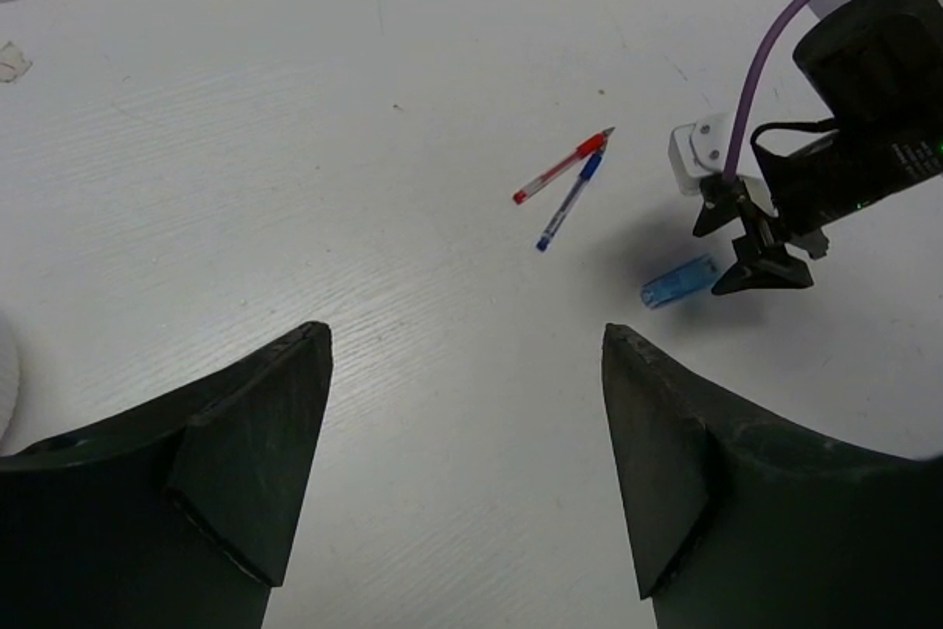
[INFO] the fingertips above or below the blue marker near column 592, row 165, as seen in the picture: below
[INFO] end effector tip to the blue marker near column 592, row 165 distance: 42 centimetres
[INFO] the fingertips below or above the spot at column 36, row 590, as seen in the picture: above
